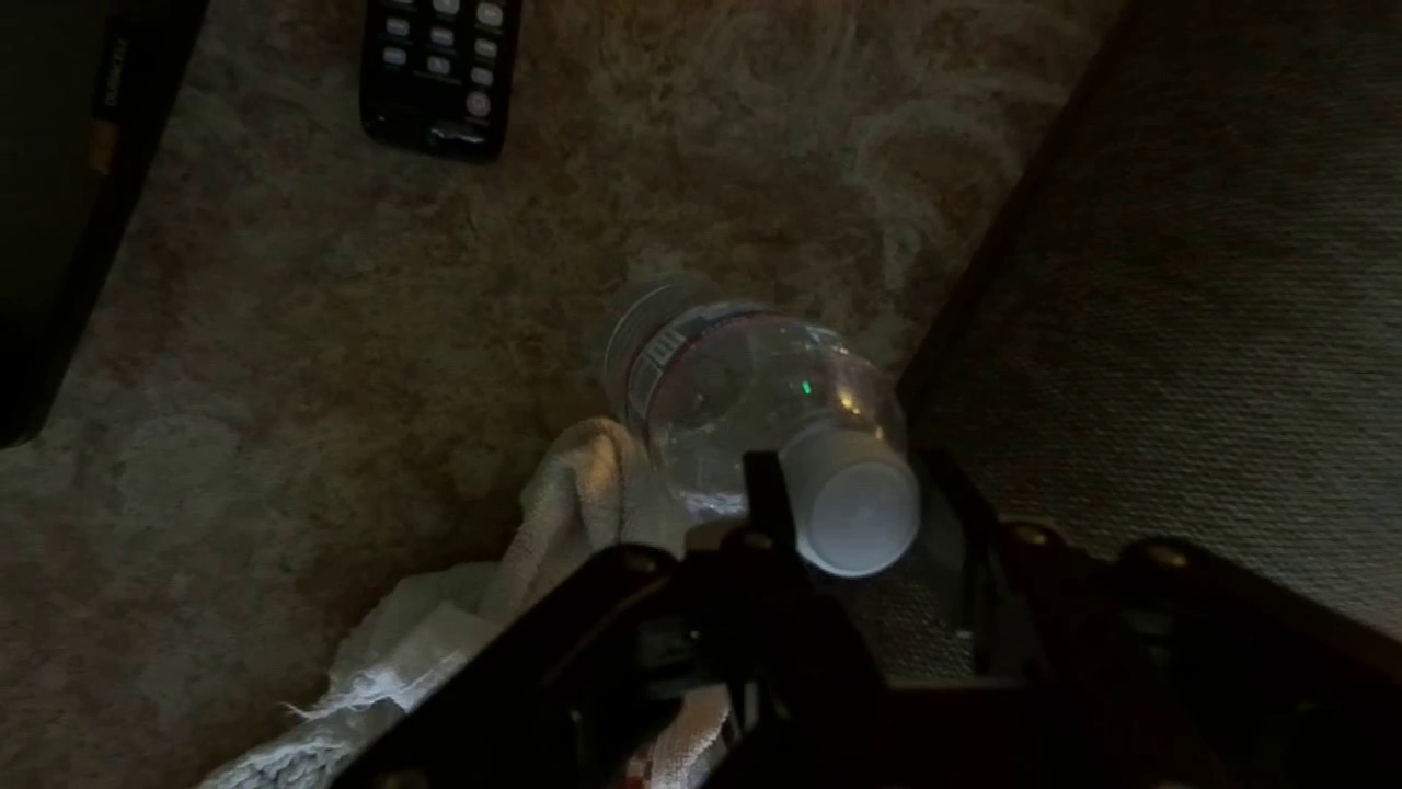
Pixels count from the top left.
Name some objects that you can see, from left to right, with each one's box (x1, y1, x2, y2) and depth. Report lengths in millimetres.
1. white cloth: [200, 419, 728, 789]; 295 mm
2. black remote control: [359, 0, 522, 162]; 268 mm

